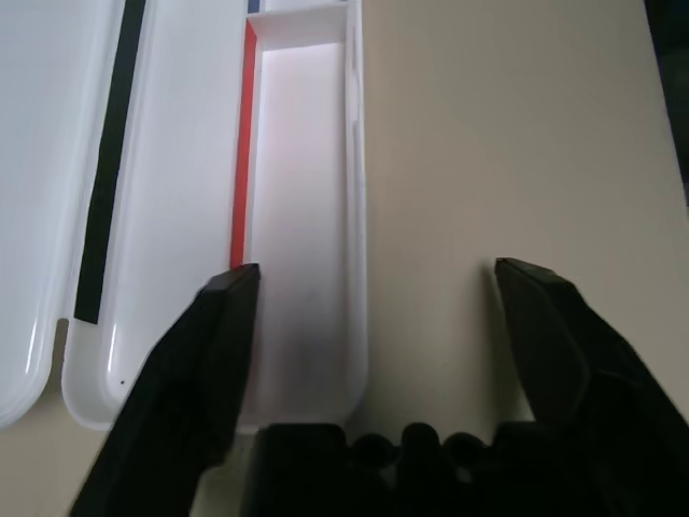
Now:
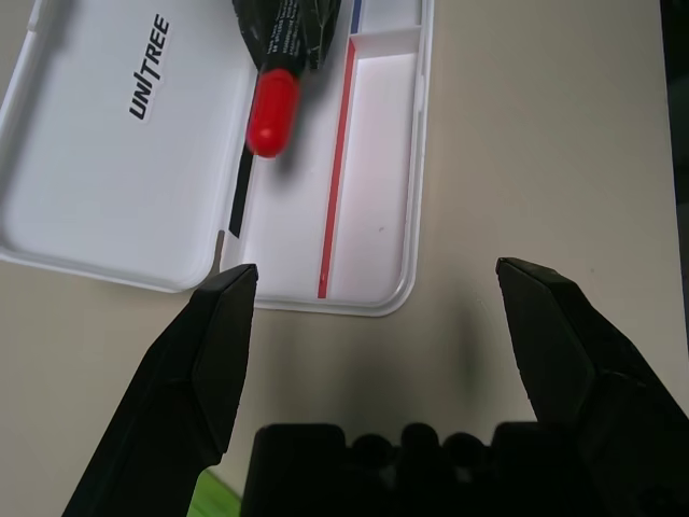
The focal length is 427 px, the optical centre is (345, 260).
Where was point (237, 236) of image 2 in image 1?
[93, 321]
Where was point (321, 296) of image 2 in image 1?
hidden
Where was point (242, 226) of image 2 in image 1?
[103, 304]
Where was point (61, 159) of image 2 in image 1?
out of view
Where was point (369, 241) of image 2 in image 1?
[296, 315]
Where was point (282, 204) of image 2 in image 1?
[163, 264]
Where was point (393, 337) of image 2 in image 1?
hidden
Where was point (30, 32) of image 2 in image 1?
out of view
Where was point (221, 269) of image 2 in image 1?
[65, 380]
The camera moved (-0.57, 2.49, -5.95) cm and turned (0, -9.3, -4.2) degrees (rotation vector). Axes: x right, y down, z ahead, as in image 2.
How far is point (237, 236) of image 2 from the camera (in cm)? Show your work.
In image 1: (93, 321)
Lens distortion: small
Corrected for the turn = (93, 321) rotated by (0, 9.3, 4.2) degrees = (176, 302)
Shift in y = 302 - 236 = 66 px
Pixels from centre = 302 - 260 = 42 px
Depth = (focal length · move down - pixels from centre · move ahead) / shift = (427 · 2.49 - 42 · (-5.95)) / 66 = (1063.23 - (-249.9)) / 66 = 1313.13 / 66 = 19.9 cm
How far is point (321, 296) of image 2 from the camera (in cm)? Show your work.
In image 1: hidden, so can't triangulate
Depth ≈ 18.7 cm
